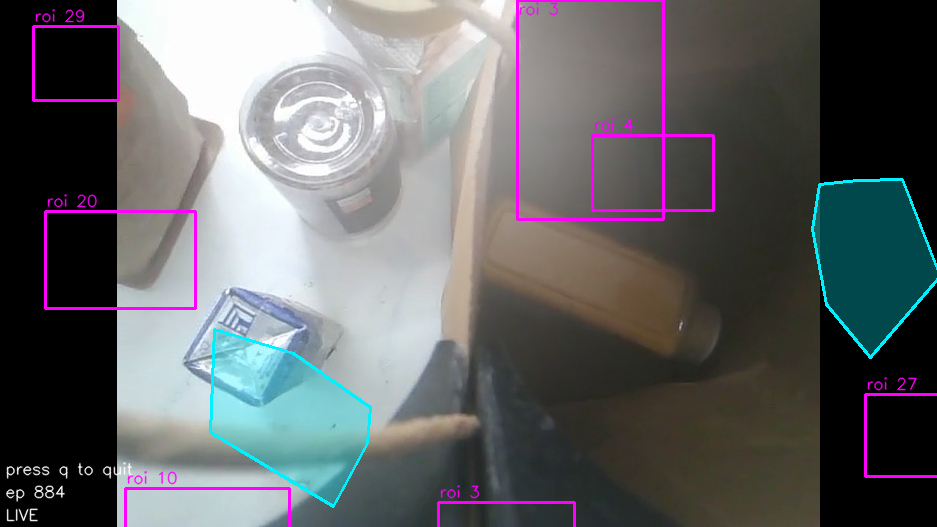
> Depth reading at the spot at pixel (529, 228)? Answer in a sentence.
It's about 30.6 cm away.
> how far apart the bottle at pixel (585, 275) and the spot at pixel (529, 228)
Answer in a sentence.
That's roughly 4.0 cm.
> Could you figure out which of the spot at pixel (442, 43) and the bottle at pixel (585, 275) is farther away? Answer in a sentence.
It would be the bottle at pixel (585, 275).
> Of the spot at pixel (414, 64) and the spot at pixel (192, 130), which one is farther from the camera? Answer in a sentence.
It would be the spot at pixel (192, 130).
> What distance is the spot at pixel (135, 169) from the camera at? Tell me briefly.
Roughly 30.3 cm.
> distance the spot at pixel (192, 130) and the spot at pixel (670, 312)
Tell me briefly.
About 32.1 cm apart.
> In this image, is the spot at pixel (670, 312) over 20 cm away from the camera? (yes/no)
Yes.
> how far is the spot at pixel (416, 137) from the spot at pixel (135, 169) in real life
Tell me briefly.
Somewhere around 15.9 cm.
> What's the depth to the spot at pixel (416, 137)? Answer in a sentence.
Its depth is about 34.2 cm.
